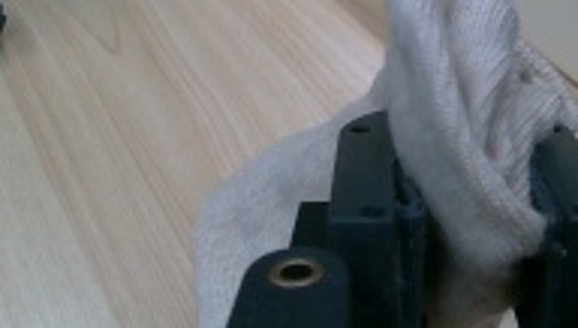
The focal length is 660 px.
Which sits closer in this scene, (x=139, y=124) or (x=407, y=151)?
(x=407, y=151)

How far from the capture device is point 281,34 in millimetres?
269

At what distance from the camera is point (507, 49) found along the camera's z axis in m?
0.09

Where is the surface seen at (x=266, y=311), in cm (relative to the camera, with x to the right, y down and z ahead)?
(-0.2, 1.4, 6.4)

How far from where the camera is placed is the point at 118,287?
8.47 inches

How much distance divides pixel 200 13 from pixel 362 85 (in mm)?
84

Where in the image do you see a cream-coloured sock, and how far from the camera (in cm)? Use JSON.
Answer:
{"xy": [465, 106], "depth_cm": 8.3}

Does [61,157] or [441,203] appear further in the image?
[61,157]

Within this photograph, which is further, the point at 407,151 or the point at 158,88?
the point at 158,88

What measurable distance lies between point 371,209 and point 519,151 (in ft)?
0.08

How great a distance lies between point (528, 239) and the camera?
7.6 centimetres

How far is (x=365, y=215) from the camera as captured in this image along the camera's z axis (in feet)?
0.24

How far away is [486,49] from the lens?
0.09 metres

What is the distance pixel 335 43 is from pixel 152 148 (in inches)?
3.18

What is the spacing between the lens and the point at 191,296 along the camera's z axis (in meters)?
0.21

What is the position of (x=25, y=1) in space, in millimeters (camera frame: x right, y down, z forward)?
(-116, -73, 310)

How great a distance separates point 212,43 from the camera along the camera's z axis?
0.27m

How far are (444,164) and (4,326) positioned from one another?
0.18 meters
